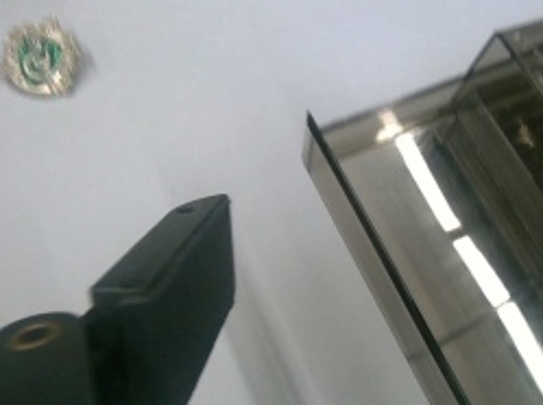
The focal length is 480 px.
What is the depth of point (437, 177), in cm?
23.8
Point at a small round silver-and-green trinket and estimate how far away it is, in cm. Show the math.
Location: (40, 55)
Endpoints: (41, 20), (41, 96)
Size in pixels = 96 - 20 = 76 px
Actual size ≈ 3.7 cm
Depth = focal length × actual size / size in pixels = 480 × 3.7 / 76 = 23.4 cm
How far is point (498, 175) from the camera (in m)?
0.198
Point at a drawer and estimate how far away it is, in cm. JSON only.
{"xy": [493, 292], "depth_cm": 23.0}
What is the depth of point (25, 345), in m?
0.060
